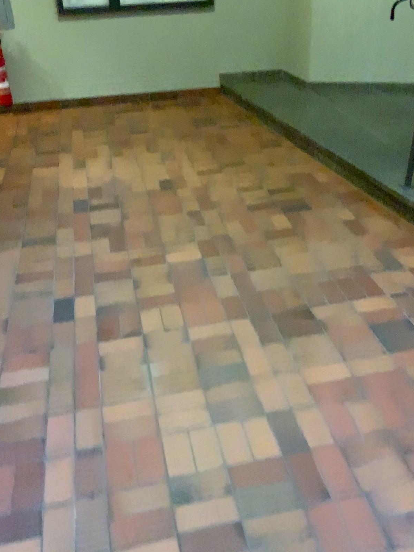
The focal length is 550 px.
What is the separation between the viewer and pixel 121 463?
1.89 m

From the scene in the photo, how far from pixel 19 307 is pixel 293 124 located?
283 centimetres

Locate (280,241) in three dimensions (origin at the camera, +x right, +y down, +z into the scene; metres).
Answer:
(0.42, -0.19, 3.16)

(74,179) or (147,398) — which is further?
(74,179)

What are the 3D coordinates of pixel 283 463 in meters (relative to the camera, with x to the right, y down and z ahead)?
(0.26, 0.64, 1.86)

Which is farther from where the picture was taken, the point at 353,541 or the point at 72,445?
the point at 72,445

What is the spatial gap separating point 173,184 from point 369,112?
1844 millimetres

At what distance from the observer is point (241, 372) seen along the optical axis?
2258 millimetres

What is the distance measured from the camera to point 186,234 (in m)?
3.28

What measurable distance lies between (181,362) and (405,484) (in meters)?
0.99

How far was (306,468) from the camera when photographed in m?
1.83

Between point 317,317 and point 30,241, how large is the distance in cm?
175

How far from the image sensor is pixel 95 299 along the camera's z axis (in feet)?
8.99

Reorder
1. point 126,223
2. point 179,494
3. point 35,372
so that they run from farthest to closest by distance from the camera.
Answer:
point 126,223
point 35,372
point 179,494

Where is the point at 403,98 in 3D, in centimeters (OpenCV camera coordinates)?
(167, -150, 471)

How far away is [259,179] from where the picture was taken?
154 inches

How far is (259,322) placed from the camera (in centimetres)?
253

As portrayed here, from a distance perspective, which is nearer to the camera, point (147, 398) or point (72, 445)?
point (72, 445)

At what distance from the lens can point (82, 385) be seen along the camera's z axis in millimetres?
2227

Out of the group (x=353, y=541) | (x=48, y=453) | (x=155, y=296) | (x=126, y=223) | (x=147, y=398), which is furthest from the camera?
(x=126, y=223)

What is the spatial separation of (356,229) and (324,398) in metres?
1.42

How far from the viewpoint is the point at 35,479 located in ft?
6.05

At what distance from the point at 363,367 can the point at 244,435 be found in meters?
0.61
